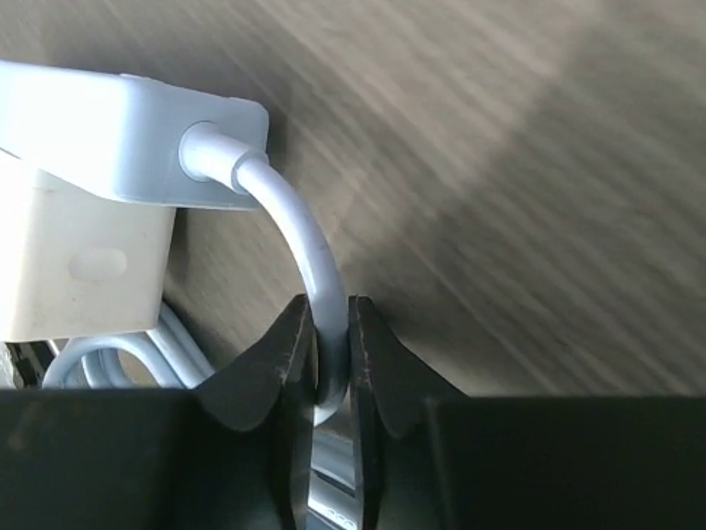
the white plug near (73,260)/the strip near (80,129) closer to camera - The strip.
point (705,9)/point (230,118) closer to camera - Point (705,9).
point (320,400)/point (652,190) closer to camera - Point (652,190).
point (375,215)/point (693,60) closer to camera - Point (693,60).
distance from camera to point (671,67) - 3 inches.
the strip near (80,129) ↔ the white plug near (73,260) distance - 2 inches.
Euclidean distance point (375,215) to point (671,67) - 3 inches.
